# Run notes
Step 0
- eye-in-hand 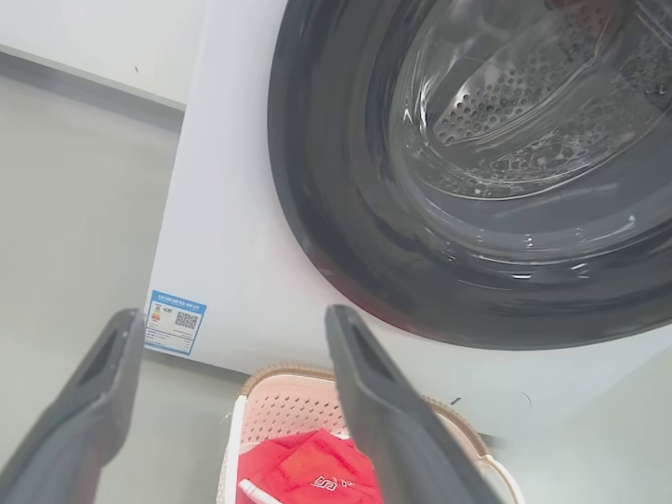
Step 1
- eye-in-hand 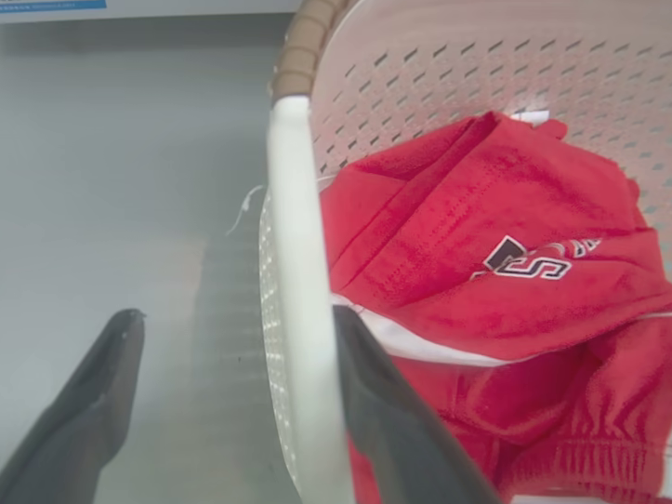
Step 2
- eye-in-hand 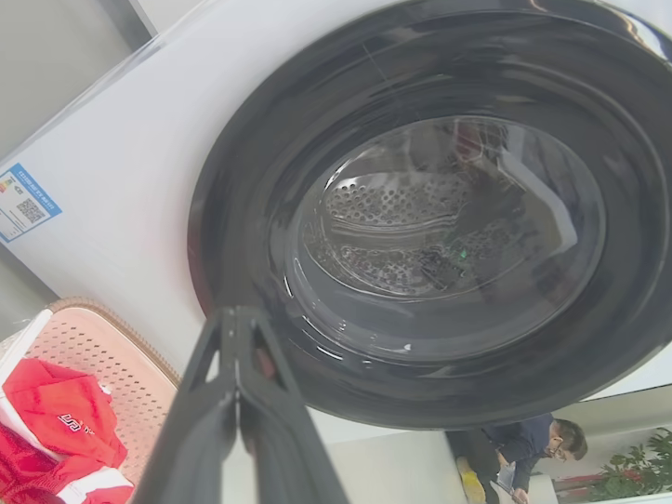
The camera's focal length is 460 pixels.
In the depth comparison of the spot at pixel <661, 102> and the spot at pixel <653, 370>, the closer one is the spot at pixel <661, 102>.
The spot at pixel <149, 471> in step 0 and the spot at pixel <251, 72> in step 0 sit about forty-four centimetres from each other.
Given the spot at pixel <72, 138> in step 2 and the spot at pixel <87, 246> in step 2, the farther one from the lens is the spot at pixel <87, 246> in step 2.
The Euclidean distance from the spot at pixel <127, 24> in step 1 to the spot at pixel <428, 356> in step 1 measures twenty-five centimetres.
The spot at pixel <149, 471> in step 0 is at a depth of forty-nine centimetres.
